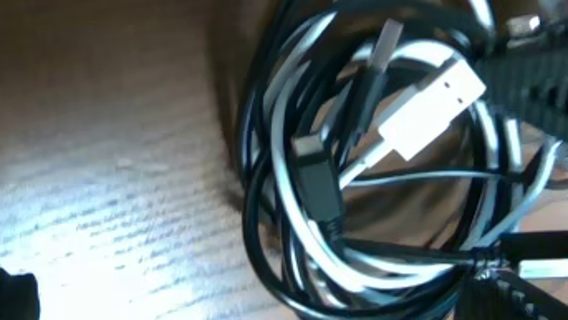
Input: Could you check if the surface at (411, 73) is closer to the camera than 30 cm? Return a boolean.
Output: True
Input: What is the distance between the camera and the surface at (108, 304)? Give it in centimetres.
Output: 14.7 cm.
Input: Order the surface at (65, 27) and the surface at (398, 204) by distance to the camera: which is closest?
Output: The surface at (65, 27).
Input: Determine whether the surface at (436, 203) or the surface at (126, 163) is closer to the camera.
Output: The surface at (126, 163).
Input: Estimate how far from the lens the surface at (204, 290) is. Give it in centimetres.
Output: 16.0 cm.
